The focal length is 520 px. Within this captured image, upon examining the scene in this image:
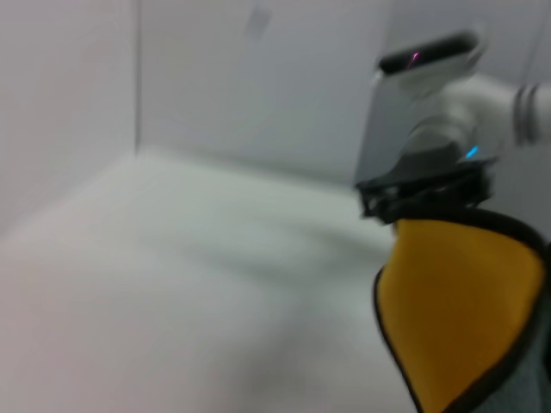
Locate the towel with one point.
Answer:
[461,310]

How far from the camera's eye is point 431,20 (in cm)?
78.1

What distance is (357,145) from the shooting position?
88.1 cm

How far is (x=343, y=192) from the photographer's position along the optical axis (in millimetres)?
880

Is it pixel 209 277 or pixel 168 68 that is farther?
pixel 168 68

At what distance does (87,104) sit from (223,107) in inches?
8.78

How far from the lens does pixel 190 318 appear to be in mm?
548

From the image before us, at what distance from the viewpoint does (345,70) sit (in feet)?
2.694

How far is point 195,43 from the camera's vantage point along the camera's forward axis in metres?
0.822

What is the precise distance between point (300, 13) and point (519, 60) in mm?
337

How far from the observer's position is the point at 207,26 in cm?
80.7

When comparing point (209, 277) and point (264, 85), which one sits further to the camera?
point (264, 85)

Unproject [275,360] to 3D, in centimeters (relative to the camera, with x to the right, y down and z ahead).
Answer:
(0.5, 14.8, 51.1)

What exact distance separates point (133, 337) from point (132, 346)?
11mm

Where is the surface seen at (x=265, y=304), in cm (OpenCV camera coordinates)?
(-0.5, 10.7, 58.7)

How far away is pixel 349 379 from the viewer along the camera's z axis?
1.663ft

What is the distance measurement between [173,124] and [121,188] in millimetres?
170
